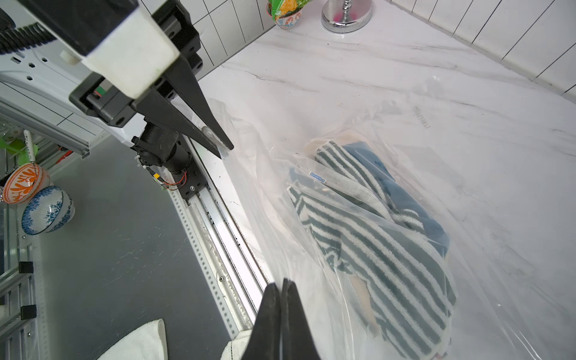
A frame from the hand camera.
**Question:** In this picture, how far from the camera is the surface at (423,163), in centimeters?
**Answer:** About 43.5 centimeters.

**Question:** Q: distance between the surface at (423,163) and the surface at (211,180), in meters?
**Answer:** About 0.492 meters.

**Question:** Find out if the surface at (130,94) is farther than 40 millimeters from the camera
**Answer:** Yes.

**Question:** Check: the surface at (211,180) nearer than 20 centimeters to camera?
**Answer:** No.

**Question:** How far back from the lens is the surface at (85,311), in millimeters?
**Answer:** About 447 millimeters.

